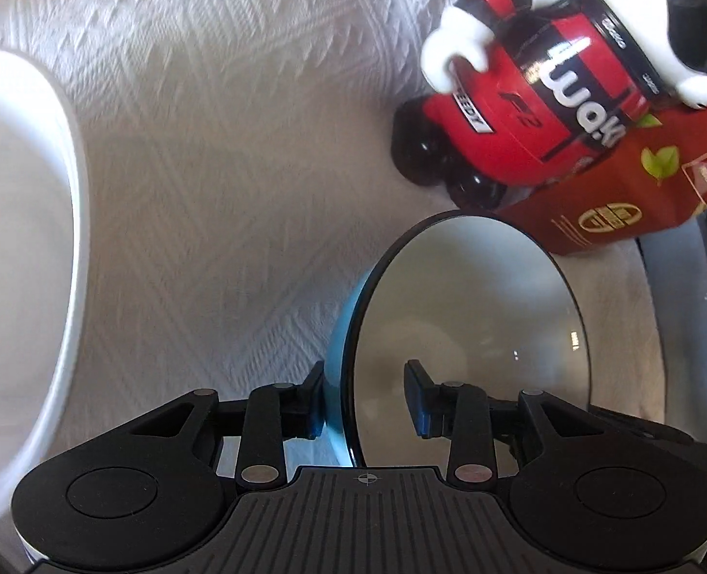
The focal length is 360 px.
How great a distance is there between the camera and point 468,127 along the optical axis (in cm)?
16.4

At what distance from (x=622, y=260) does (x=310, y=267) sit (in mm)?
354

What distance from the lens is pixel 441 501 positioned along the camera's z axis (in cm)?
5.4

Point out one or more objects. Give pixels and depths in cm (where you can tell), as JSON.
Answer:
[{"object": "red box", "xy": [656, 189], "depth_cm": 16.1}, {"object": "larger white bowl", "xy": [26, 276]}]

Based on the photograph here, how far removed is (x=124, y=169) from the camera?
13.0 centimetres

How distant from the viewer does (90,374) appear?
0.384ft

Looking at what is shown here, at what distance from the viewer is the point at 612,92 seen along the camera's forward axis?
4.38 inches

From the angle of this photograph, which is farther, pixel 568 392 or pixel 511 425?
pixel 568 392

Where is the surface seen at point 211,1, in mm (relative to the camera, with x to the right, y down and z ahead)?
(-66, -129, 117)

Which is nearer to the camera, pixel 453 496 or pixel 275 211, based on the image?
pixel 453 496

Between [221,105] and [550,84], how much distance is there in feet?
0.483

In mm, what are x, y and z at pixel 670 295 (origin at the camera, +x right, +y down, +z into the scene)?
(351, 12, 288)

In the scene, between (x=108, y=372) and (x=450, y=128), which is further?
(x=450, y=128)

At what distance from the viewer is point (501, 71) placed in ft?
0.429

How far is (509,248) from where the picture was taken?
0.527 ft

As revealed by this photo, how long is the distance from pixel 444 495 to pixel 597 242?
255mm

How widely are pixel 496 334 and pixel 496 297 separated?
0.021 meters

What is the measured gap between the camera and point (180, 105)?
13.3 cm
